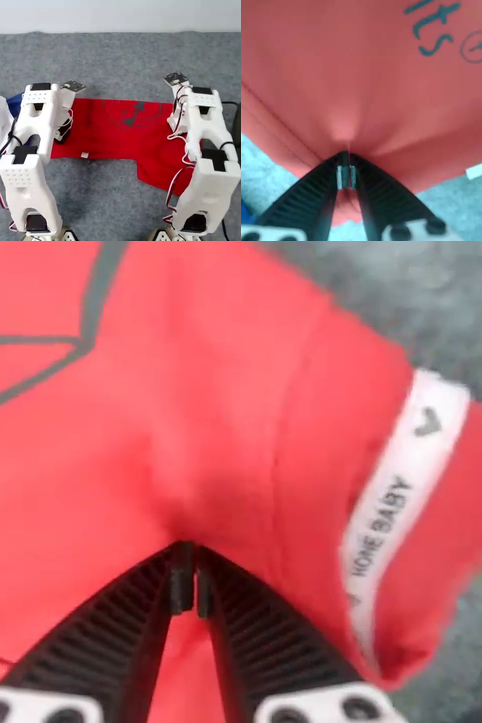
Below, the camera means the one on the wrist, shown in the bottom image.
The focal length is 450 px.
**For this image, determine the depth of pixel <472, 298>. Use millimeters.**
Roughly 98 millimeters.

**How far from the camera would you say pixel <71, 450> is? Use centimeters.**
10.3 centimeters from the camera.

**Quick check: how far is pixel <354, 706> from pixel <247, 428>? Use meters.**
My estimate is 0.060 meters.

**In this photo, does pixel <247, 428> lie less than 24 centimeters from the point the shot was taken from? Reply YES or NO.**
YES

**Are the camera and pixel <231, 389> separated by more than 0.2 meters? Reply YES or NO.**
NO

